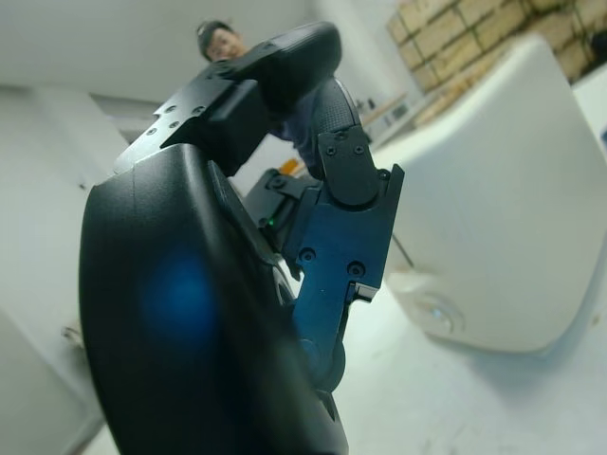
Which lies at the greater depth: the spot at (33, 277) or the spot at (501, 191)? spot at (33, 277)
Which lies at the greater depth: the spot at (502, 132) or the spot at (521, 363)? spot at (521, 363)
Depth estimate for the spot at (558, 358), please. Measure in cm. Leave out the unit. 16.5
Let me check the distance from the spot at (33, 277) to the spot at (558, 358). Measure in cm. Leave out the unit. 164.4
Using depth, how far is the spot at (501, 191) from the spot at (502, 132)? Measure in cm. Leave out the unit. 3.2
How far away from the viewer does the spot at (448, 442) sit? Measure in cm. Leave out the unit. 16.6
how far away is the spot at (507, 147) from the camera in this shot
Measure in cm. Leave out the unit. 15.1
